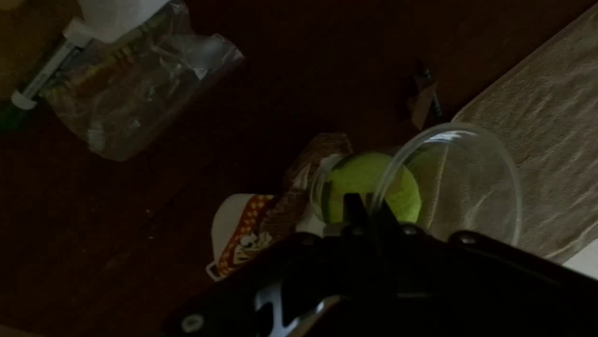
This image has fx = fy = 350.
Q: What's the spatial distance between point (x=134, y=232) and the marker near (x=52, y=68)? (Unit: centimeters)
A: It comes to 21.1 centimetres.
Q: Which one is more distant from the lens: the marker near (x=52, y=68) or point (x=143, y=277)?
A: The more distant is point (x=143, y=277).
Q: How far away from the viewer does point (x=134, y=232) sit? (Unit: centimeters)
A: I'd estimate 42.0 centimetres.
